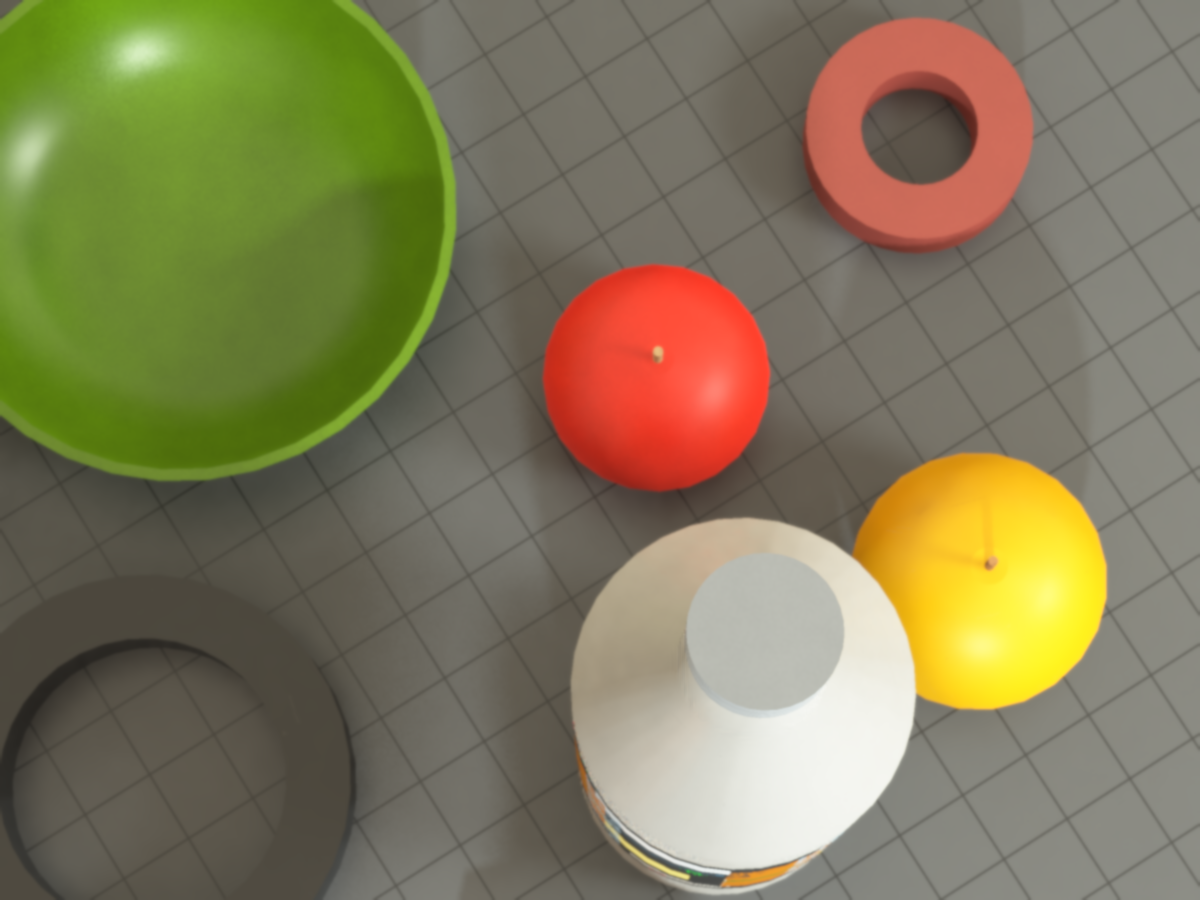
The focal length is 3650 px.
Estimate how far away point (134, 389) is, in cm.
99.6
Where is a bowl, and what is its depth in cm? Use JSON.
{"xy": [211, 227], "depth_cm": 100.7}
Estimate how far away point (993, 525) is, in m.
0.936
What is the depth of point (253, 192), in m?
1.009
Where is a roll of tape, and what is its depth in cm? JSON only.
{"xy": [943, 73], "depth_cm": 99.8}
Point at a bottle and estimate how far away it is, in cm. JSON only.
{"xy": [737, 703], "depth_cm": 68.8}
